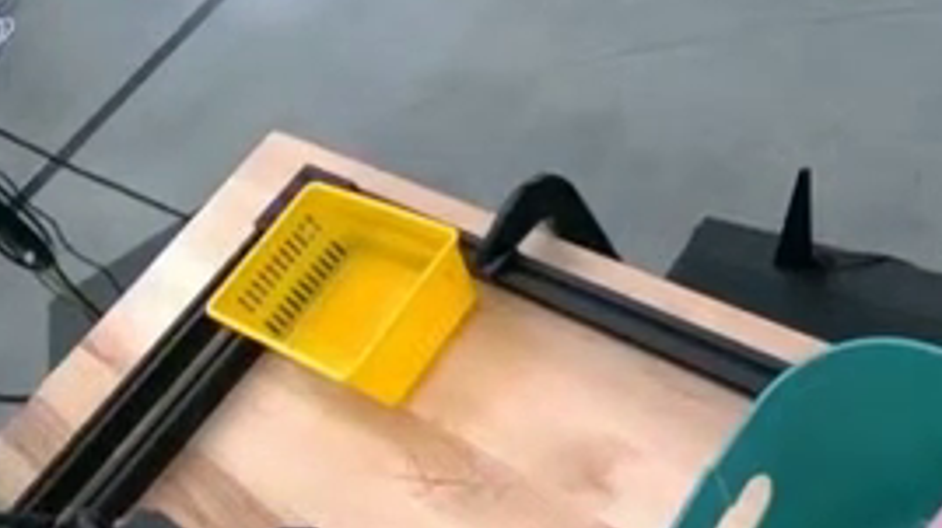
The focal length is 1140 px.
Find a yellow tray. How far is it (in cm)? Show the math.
Location: (344, 291)
Endpoints: (309, 366), (390, 204)
Size in the image = sqrt((390 - 309)^2 + (366 - 204)^2) = 181 px
True size ≈ 12.1 cm
Distance from the camera = focal length * true size / size in the image = 1140 * 12.1 / 181 = 76.2 cm
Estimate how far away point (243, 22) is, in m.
2.922
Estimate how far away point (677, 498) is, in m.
0.584
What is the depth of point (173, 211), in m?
2.545
